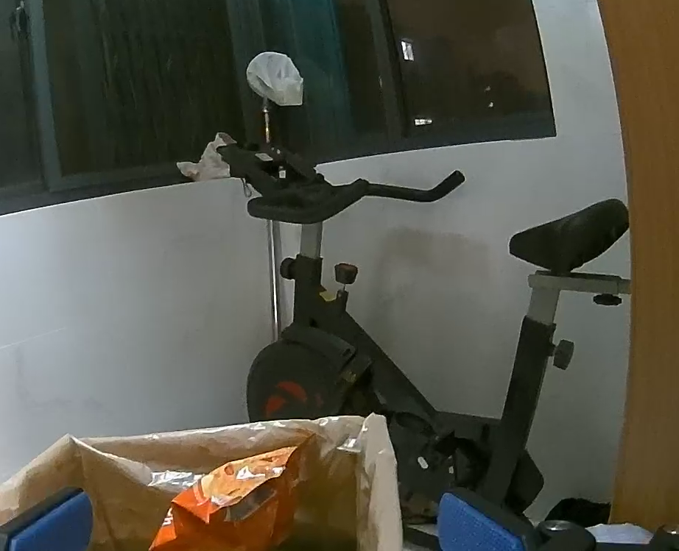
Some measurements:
Compare the depth of point 180,406 and the orange snack bag at 230,516; which is closer to the camera? -> orange snack bag at 230,516
